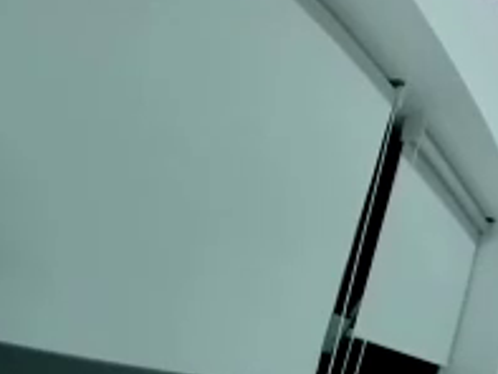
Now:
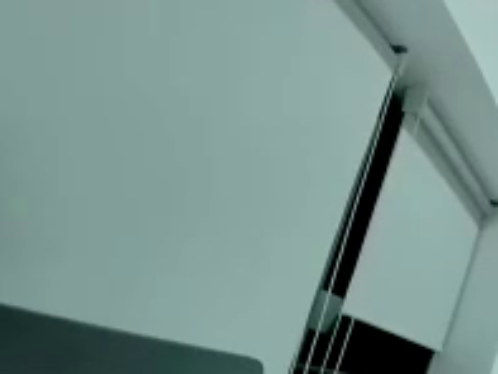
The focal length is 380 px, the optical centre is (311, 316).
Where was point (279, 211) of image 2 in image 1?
[295, 246]
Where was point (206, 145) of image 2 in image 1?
[228, 189]
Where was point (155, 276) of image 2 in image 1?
[186, 314]
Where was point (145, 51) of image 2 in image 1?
[170, 104]
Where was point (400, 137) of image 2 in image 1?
[400, 165]
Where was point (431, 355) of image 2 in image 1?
[436, 370]
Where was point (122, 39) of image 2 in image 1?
[148, 92]
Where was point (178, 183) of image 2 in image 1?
[204, 226]
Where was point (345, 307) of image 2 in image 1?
[355, 329]
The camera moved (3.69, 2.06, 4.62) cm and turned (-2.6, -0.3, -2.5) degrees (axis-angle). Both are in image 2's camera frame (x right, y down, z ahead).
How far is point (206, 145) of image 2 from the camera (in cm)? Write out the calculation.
Match in image 1: (228, 189)
Lens distortion: too large to triangulate
Estimated depth ≈ 53.5 cm
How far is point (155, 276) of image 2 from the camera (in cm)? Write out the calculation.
Match in image 1: (186, 314)
Lens distortion: too large to triangulate
Estimated depth ≈ 53.3 cm
